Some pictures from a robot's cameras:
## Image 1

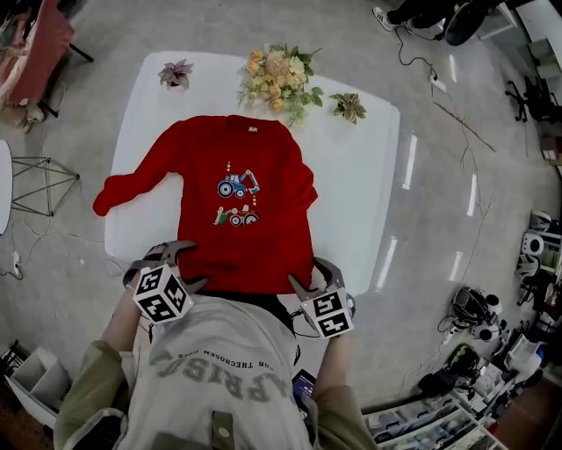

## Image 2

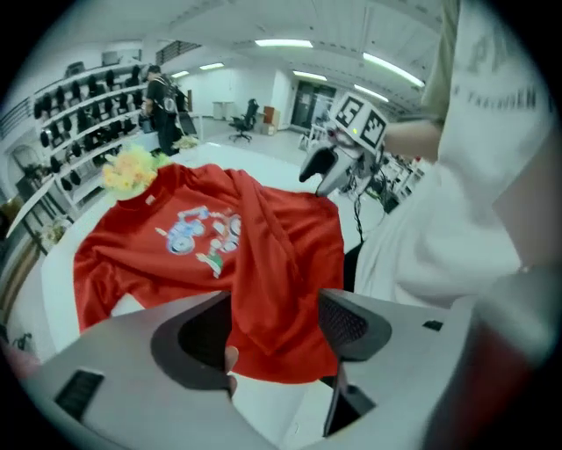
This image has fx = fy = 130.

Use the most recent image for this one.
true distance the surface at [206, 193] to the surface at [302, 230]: 23 cm
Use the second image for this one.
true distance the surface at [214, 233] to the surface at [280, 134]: 569 cm
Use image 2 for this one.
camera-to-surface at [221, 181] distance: 28 cm
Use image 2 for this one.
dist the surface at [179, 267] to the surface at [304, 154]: 395 cm
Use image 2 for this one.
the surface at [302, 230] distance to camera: 23 cm
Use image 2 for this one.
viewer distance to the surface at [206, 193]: 27 cm
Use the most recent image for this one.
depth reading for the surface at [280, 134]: 462 cm
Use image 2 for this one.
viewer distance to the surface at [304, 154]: 342 cm
